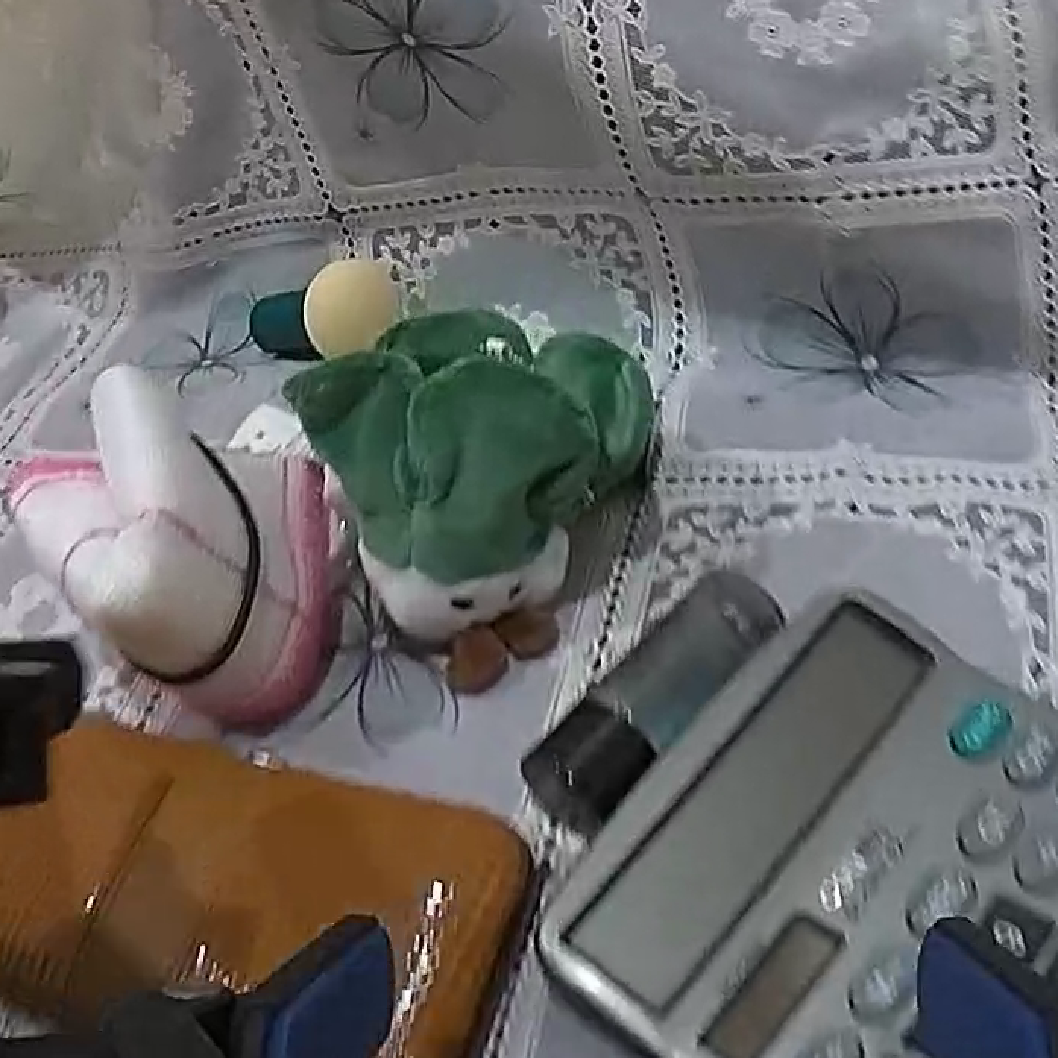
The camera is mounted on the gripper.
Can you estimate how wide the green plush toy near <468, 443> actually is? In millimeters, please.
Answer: 82 mm.
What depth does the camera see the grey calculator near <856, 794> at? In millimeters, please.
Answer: 238 mm.
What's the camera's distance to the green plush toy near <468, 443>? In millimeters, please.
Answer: 260 mm.
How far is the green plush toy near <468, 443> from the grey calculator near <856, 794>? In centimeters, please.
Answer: 11.9 cm.
